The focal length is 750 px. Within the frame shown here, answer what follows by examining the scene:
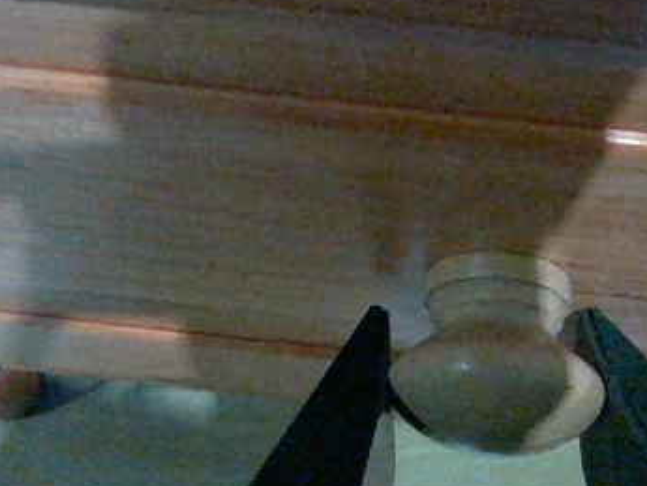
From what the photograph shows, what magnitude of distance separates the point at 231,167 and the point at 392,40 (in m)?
0.03

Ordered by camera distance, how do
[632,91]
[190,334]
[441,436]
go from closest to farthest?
[632,91]
[441,436]
[190,334]

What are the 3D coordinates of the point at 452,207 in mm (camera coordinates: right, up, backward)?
(14, 4, -79)

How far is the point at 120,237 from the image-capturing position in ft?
0.32

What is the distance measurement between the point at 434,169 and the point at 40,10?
0.123 ft

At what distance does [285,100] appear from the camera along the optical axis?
66 mm

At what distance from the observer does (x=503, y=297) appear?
0.08m

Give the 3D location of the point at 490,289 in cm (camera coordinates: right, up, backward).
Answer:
(1.9, -0.5, -8.5)

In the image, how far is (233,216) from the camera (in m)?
0.09

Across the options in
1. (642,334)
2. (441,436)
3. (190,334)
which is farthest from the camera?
(190,334)

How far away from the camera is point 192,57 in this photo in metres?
0.06

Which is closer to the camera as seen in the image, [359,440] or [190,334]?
[359,440]

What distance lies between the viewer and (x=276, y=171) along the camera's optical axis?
0.251 ft

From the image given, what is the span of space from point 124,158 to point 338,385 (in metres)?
0.03

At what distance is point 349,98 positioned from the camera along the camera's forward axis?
0.07 metres

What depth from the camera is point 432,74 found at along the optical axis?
61mm

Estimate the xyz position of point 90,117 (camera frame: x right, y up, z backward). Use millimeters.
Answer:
(-22, 12, -72)

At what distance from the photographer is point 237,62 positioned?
0.06 meters

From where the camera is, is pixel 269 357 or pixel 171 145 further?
pixel 269 357

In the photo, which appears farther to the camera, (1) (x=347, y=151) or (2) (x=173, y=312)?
(2) (x=173, y=312)

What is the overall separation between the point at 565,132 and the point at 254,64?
0.03 meters
